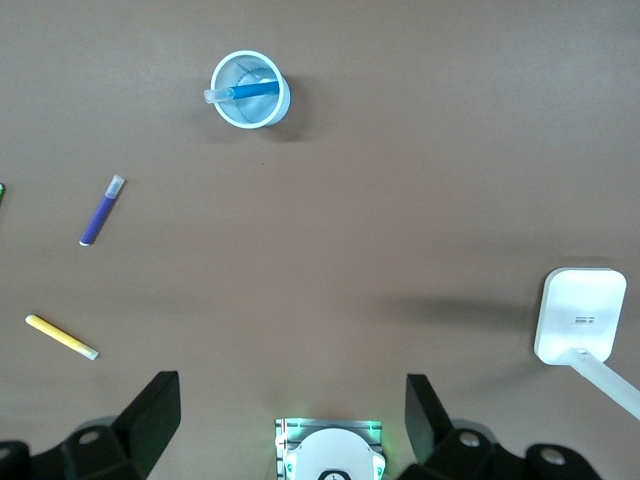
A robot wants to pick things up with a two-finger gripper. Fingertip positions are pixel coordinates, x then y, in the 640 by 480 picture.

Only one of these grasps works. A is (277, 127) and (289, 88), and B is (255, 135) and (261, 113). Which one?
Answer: B

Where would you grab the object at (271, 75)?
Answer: [[204, 61], [254, 100]]

